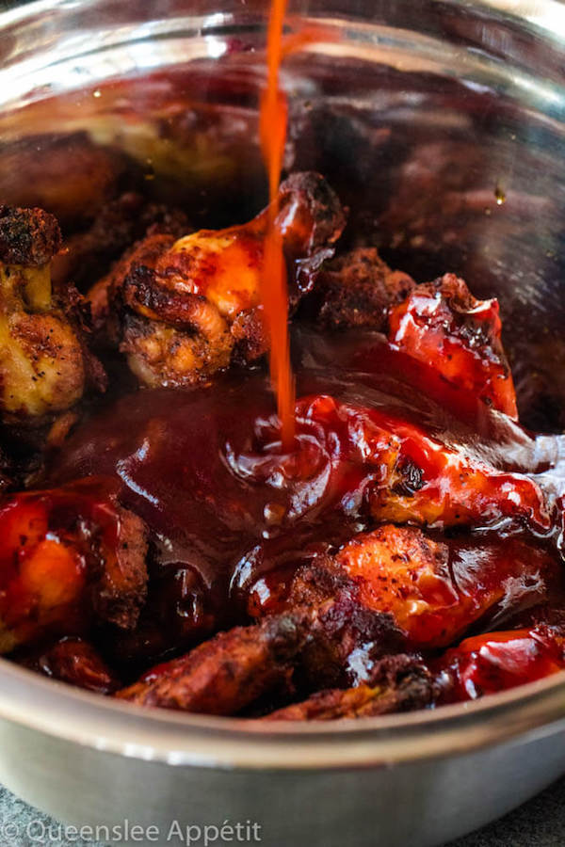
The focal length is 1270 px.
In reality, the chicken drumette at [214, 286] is 1.8 inches wide.
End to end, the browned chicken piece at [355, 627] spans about 4.5 inches.
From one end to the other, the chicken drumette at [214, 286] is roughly 3.1 inches.
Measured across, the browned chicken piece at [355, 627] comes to 1.7 inches.
